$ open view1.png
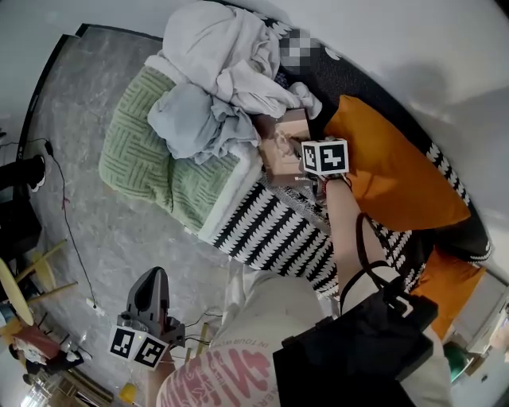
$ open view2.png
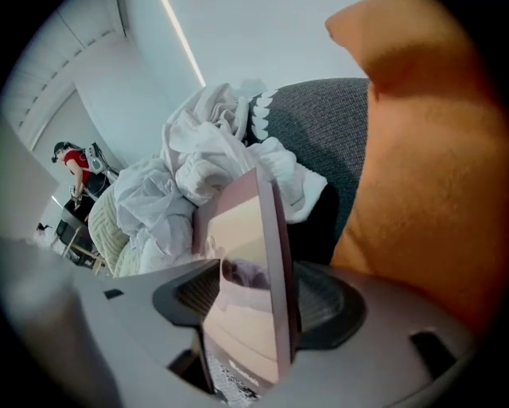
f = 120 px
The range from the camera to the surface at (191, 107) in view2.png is 6.3 in.
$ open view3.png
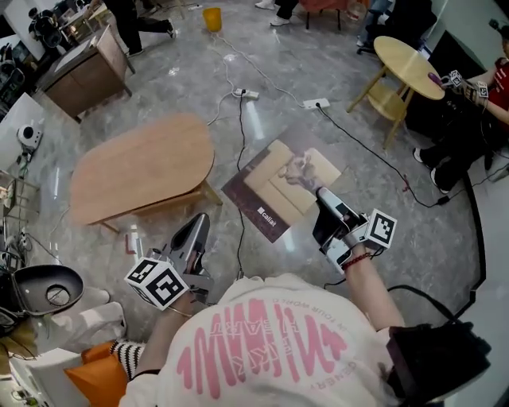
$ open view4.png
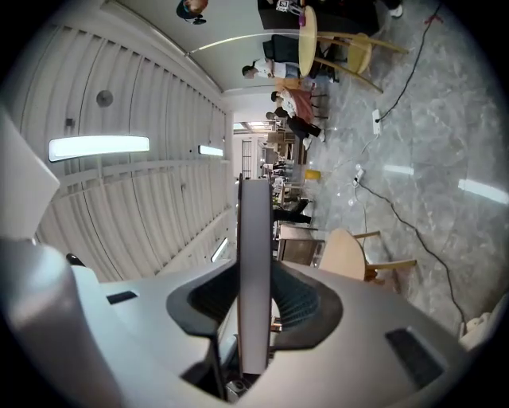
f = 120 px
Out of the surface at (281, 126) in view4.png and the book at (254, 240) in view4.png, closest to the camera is the book at (254, 240) in view4.png.
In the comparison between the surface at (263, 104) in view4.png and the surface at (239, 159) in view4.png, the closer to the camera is the surface at (263, 104) in view4.png.
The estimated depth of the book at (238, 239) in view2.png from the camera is 3.4 in.
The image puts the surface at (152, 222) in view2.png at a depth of 4.4 in.
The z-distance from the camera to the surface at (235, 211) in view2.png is 3.7 in.
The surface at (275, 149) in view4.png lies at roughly 157.9 in from the camera.
